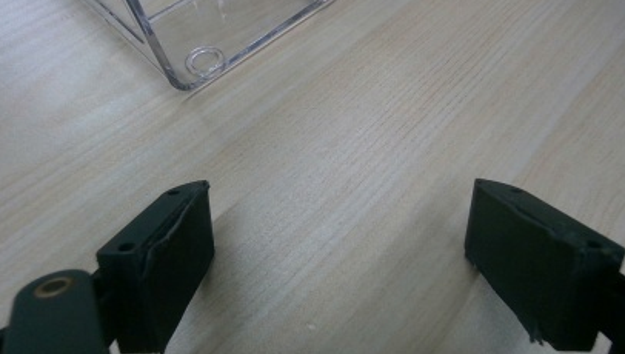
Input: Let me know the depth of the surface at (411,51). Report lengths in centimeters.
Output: 15.2 cm.
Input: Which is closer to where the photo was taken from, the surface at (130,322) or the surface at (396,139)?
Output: The surface at (130,322).
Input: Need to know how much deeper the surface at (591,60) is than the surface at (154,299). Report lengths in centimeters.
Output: 8.6 cm.
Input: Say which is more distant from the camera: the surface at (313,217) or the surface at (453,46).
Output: The surface at (453,46).
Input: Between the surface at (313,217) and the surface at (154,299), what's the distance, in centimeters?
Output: 6.2 cm.
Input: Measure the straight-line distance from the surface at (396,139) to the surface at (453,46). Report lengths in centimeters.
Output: 6.0 cm.
